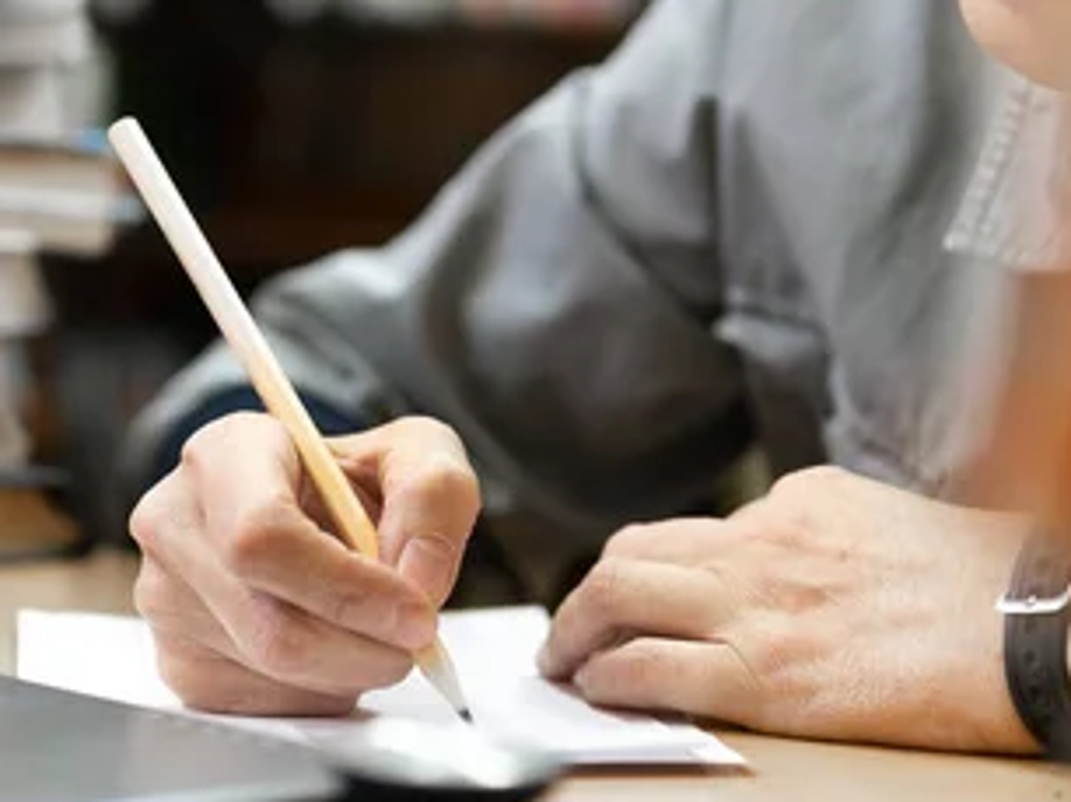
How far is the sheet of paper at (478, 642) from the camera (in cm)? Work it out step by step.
Endpoints: (16, 674), (712, 733)
Actual span ≈ 24.6 cm
Apparent span = √((712 - 16)² + (733 - 674)²) = 698 px
Focal length ≈ 2520 px
Depth = focal length · actual span / apparent span = 2520 · 24.6 / 698 = 88.8 cm
